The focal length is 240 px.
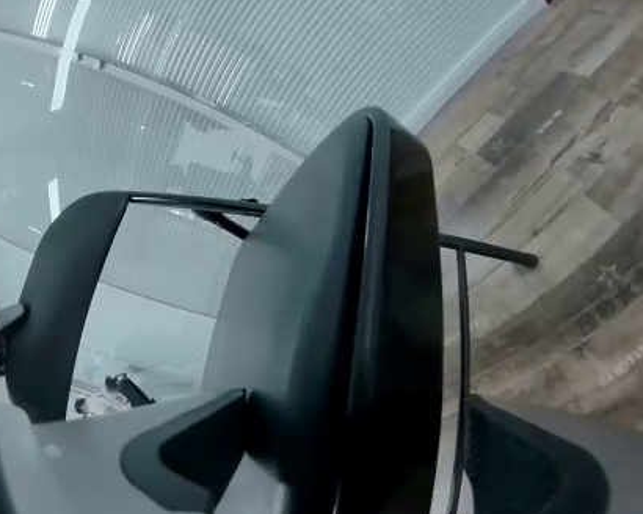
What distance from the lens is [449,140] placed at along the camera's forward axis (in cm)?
65.7

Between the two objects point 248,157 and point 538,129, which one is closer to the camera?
point 538,129

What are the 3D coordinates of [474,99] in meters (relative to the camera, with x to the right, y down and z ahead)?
(0.482, -0.538, 0.619)

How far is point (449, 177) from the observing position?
0.60 m

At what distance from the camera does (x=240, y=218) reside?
102.6cm

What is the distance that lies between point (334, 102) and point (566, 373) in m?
0.95

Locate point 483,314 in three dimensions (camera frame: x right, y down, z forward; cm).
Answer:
(31.5, 10.7, 38.8)

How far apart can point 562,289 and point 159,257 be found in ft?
4.87

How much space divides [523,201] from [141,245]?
145.9 centimetres

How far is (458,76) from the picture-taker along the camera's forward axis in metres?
0.68

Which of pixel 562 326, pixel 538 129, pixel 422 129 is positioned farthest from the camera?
pixel 422 129

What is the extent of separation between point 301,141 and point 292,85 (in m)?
0.20

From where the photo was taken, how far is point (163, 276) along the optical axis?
119.2 centimetres

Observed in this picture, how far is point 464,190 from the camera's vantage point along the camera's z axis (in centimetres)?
54.2

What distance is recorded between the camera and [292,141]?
32.76 inches

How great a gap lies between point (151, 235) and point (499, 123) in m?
1.40

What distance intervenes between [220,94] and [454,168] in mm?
770

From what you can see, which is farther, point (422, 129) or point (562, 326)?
point (422, 129)

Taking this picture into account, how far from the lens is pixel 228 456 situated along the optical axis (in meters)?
0.09

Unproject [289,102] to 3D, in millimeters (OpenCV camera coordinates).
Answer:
(-117, -522, 743)

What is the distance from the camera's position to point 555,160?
345mm

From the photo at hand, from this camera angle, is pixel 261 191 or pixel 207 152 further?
pixel 261 191

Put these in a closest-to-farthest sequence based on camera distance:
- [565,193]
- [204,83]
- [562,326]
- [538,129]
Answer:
[562,326]
[565,193]
[538,129]
[204,83]
